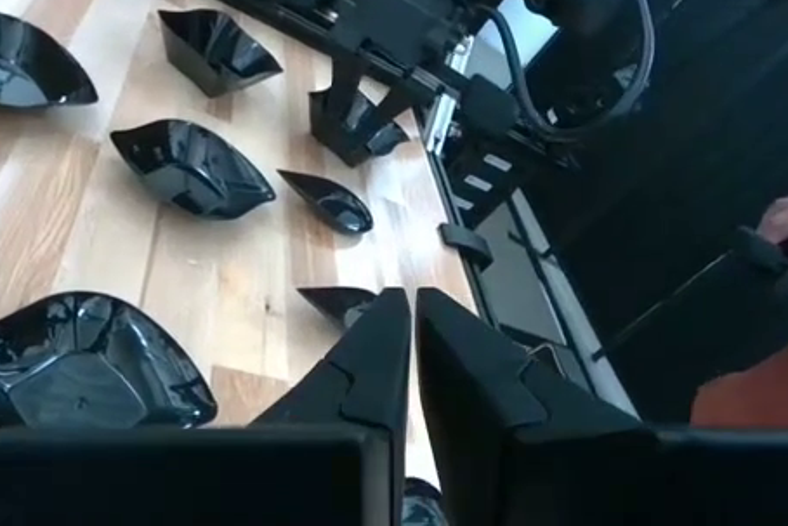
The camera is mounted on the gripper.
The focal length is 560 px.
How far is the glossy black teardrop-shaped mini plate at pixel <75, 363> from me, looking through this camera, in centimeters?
Around 24.5 centimeters.
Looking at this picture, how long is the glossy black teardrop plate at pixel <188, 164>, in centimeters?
It's 10.2 centimeters long.
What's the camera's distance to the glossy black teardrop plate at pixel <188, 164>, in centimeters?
The depth is 36.0 centimeters.
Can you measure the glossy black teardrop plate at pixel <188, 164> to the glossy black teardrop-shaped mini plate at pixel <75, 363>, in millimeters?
152 millimeters
